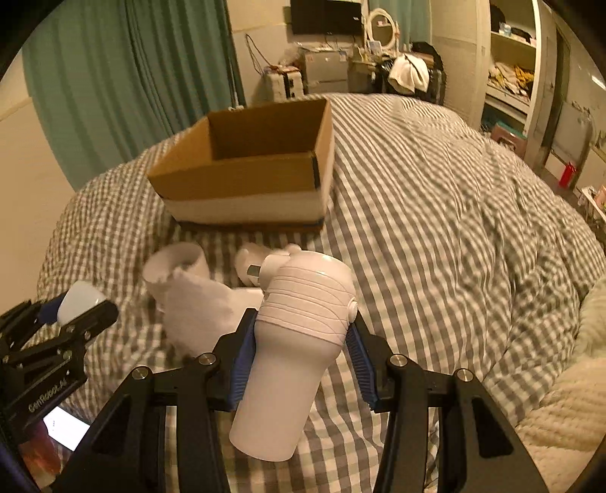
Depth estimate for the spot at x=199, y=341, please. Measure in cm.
The spot at x=199, y=341 sits about 16.4 centimetres away.
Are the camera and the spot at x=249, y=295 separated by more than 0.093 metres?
yes
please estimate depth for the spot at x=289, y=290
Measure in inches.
Maybe 3.9 inches.
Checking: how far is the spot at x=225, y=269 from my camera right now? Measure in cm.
Somewhere near 26.6 centimetres.
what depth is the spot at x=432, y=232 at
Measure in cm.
It's roughly 27.4 centimetres from the lens.
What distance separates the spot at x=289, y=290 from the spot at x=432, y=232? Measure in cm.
My estimate is 25.3 centimetres.
